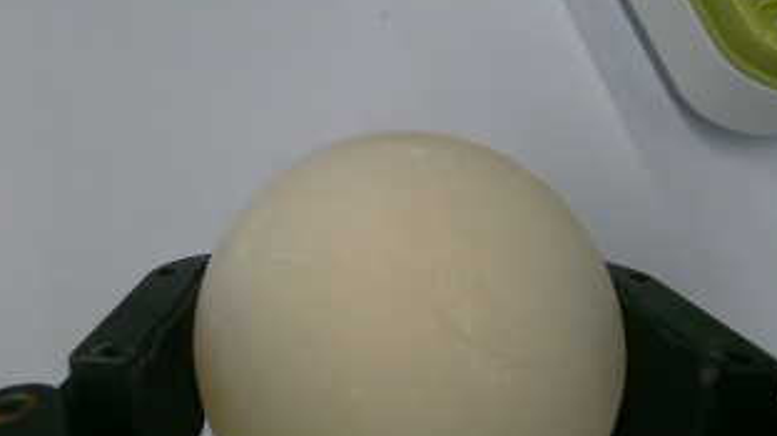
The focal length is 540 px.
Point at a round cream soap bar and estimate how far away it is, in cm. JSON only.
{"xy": [409, 332], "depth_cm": 6.9}
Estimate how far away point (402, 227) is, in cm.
7.1
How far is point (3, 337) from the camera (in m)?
0.156
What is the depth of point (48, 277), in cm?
16.0
